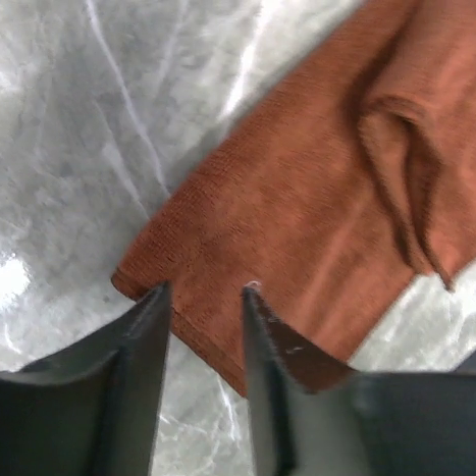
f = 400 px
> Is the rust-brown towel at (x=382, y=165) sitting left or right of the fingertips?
right
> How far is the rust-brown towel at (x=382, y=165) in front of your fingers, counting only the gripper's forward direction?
about 2.4 in
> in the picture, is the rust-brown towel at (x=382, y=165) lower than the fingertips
no
